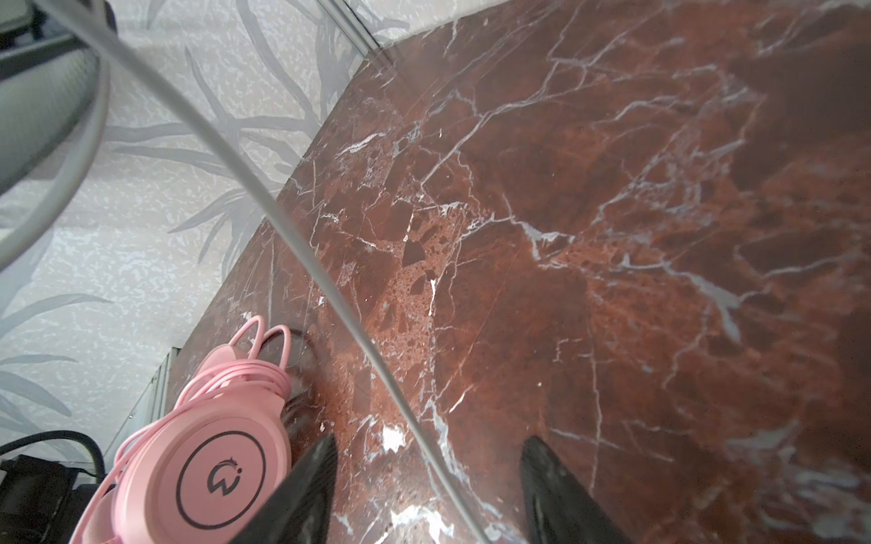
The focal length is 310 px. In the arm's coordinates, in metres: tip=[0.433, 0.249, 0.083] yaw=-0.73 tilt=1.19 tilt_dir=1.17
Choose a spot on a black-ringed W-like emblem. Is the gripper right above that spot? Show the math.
Black-ringed W-like emblem: pixel (228, 461)
Going straight down, the gripper lands at: (521, 464)
Error right in the picture ≈ -0.187 m
Error up in the picture ≈ 0.008 m
Picture right, in the arm's axes = (cos(yaw), sin(yaw)) = (cos(-0.73), sin(-0.73)) = (0.745, -0.667)
Picture up, in the arm's axes = (-sin(yaw), cos(yaw)) = (0.667, 0.745)
Move = error right × picture right + error up × picture up = -0.187 × (0.745, -0.667) + 0.008 × (0.667, 0.745) = (-0.134, 0.131) m
Goal = tip + move = (0.433, 0.249) + (-0.134, 0.131) = (0.299, 0.380) m
Length of the move = √((-0.134)² + 0.131²) = 0.187 m
Lined up (within 0.02 m)? 0.187 ≥ 0.02, so no
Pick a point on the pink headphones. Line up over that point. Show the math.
Pink headphones: pixel (201, 467)
Going straight down, the gripper lands at: (521, 464)
Error right in the picture ≈ -0.189 m
Error up in the picture ≈ 0.004 m
Picture right, in the arm's axes = (cos(yaw), sin(yaw)) = (cos(-0.73), sin(-0.73)) = (0.745, -0.667)
Picture up, in the arm's axes = (-sin(yaw), cos(yaw)) = (0.667, 0.745)
Move = error right × picture right + error up × picture up = -0.189 × (0.745, -0.667) + 0.004 × (0.667, 0.745) = (-0.138, 0.129) m
Goal = tip + move = (0.433, 0.249) + (-0.138, 0.129) = (0.295, 0.378) m
Length of the move = √((-0.138)² + 0.129²) = 0.189 m
Lined up before moving (within 0.02 m)? 0.189 ≥ 0.02, so no
